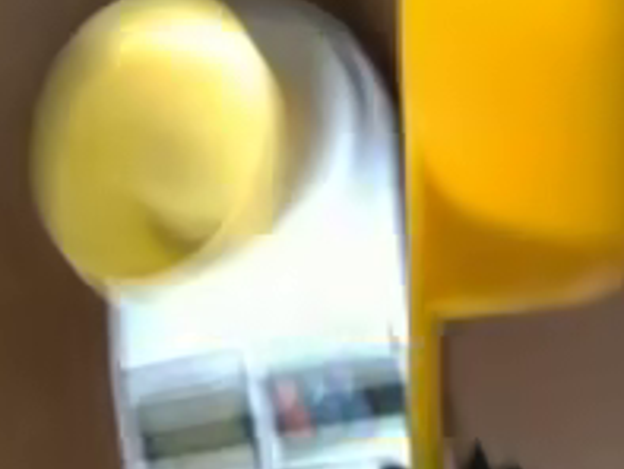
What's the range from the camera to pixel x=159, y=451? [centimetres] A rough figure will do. 47
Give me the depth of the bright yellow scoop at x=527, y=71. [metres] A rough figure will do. 0.09
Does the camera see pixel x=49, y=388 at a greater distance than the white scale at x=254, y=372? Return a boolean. True
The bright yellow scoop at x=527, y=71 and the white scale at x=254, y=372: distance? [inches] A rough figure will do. 14
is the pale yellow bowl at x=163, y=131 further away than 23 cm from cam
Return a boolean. True
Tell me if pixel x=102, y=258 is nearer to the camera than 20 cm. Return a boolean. False
